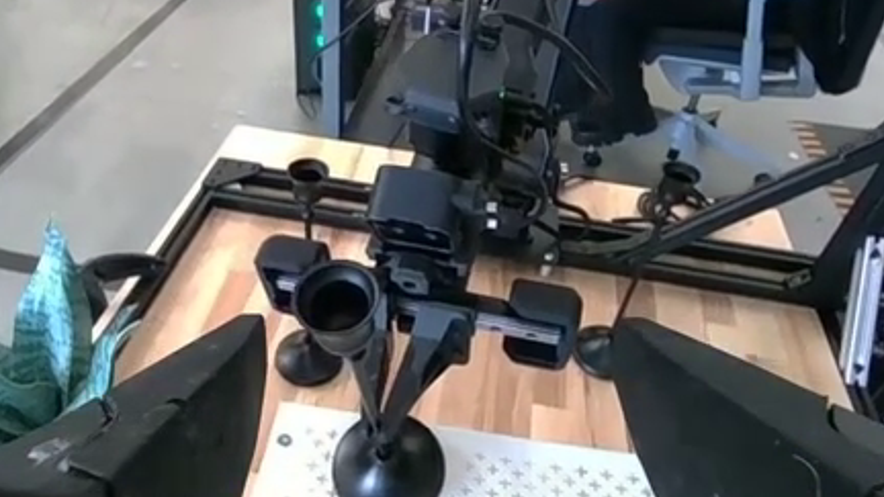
[INFO] Wrist image vertical direction from the tool axis for the black candle stick holder at pixel (381, 467): down
[INFO] the black candle stick holder at pixel (381, 467) range from camera: 39.4cm
[INFO] lateral correction for the black candle stick holder at pixel (381, 467): left
